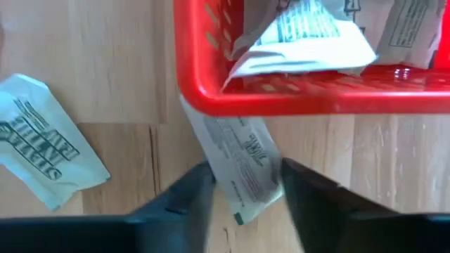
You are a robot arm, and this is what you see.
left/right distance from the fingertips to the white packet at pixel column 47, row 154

Left: 9.3 cm.

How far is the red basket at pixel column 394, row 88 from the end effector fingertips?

6.7 cm.

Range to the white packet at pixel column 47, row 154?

10.4 cm.

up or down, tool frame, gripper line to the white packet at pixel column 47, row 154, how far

Up: 0.8 cm.

